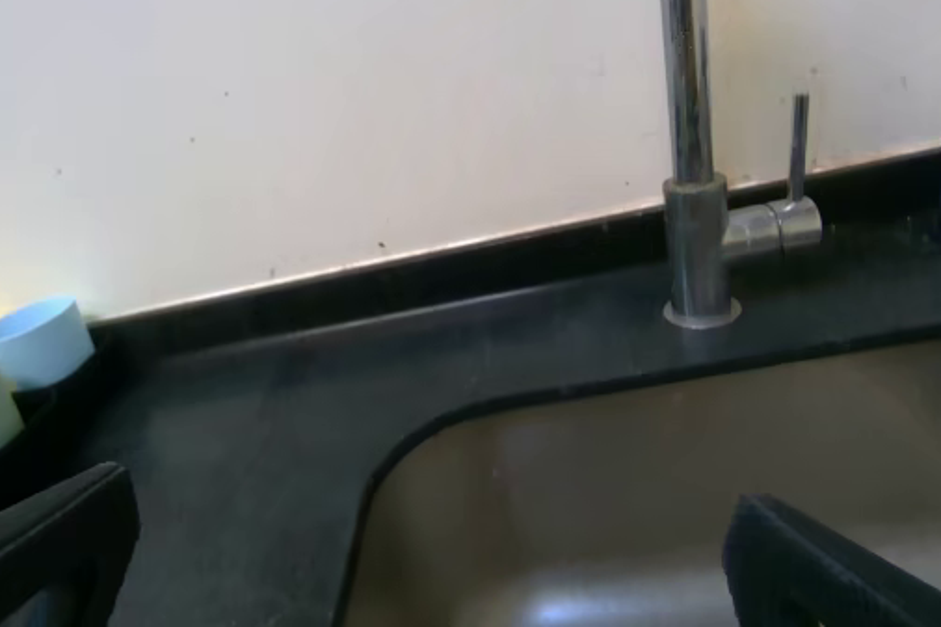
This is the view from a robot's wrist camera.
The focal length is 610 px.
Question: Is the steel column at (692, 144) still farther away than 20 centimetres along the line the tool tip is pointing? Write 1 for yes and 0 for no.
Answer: 1

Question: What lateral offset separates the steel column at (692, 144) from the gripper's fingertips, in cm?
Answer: right 14.6 centimetres

